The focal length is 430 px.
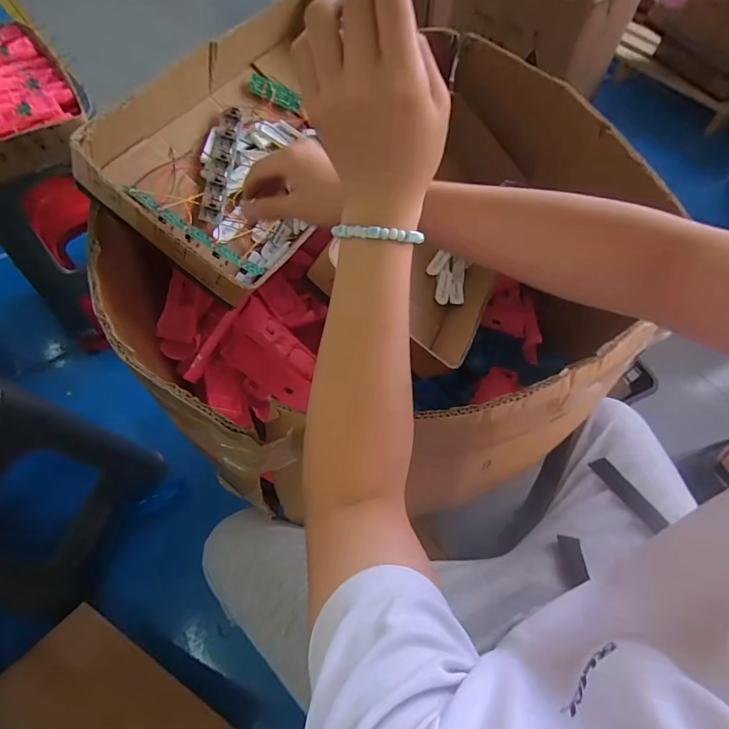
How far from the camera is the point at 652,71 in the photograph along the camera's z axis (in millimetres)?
1772

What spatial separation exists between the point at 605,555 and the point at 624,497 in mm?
94

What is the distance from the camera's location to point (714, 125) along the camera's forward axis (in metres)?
1.707

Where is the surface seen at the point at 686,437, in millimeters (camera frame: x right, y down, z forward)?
(756, 172, 1002)

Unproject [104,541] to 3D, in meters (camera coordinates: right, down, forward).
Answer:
(-0.534, 0.363, 0.877)

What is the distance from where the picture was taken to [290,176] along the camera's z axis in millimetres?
377

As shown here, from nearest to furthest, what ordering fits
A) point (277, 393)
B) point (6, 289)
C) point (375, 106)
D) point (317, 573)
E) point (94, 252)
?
point (375, 106)
point (317, 573)
point (94, 252)
point (277, 393)
point (6, 289)

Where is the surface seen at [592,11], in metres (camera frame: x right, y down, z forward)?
(0.711, -1.102, 1.330)

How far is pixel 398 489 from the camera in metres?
0.304

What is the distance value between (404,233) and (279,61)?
0.502m

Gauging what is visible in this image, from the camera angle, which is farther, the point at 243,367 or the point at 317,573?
the point at 243,367

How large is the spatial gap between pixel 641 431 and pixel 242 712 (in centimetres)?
88.6

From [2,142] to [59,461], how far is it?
0.562m

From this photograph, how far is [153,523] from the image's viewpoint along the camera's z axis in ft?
3.160

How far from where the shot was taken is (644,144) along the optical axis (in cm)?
177.7

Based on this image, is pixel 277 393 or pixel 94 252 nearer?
pixel 94 252

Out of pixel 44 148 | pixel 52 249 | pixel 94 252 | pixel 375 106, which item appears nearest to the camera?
pixel 375 106

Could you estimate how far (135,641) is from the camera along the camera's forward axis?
0.821 m

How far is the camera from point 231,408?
1.796 feet

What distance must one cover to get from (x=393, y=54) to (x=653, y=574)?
376 millimetres

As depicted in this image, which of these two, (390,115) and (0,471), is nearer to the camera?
(390,115)

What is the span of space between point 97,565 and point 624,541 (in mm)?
927

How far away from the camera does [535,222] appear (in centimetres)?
33.1
